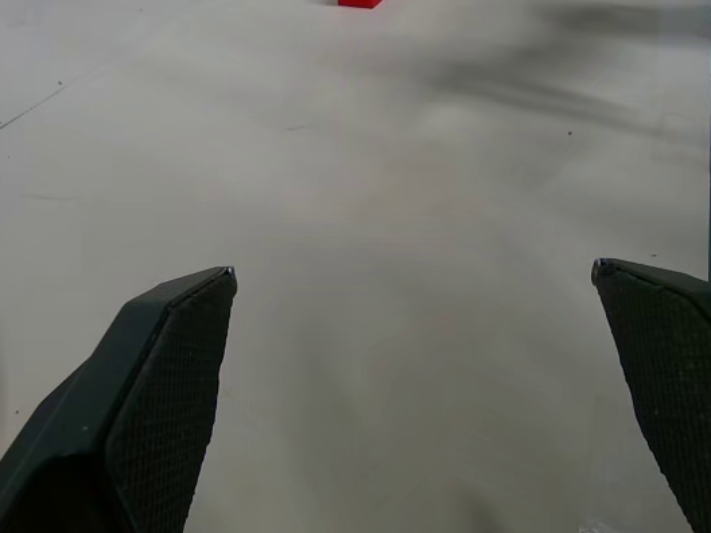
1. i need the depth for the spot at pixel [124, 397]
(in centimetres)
6.3cm
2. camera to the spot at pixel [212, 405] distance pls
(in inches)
3.5in
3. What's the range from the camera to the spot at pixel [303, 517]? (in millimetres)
145mm
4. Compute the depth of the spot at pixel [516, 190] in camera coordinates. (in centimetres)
23.7cm
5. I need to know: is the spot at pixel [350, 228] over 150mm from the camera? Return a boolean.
true
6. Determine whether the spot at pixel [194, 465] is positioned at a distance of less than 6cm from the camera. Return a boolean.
false
